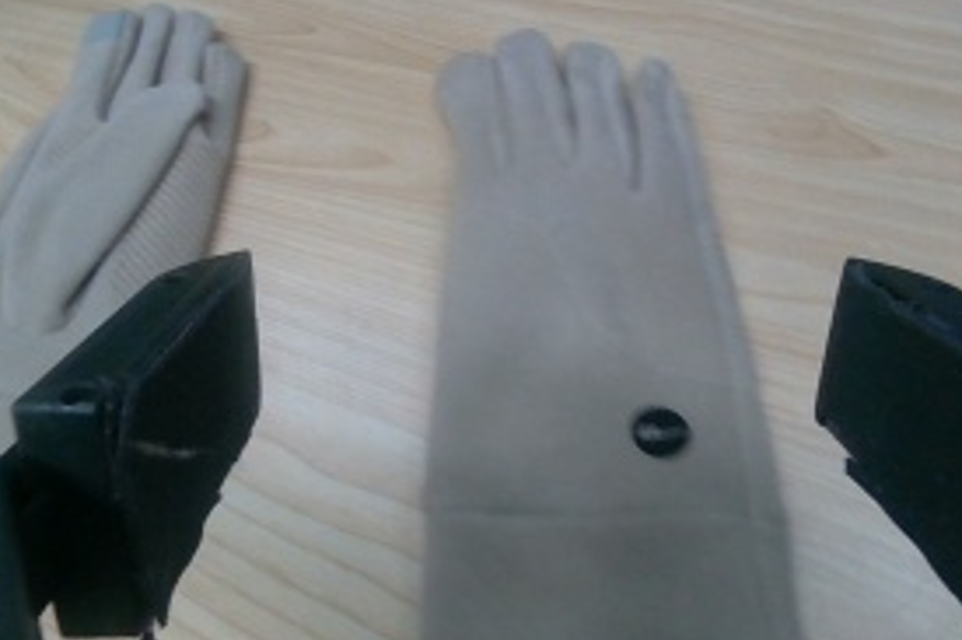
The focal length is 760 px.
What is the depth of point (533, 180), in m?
0.243
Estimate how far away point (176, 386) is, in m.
0.074
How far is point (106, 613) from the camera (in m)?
0.068
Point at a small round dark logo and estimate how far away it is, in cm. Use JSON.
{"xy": [659, 431], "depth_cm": 19.2}
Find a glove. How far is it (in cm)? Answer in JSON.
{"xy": [606, 554], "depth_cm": 17.5}
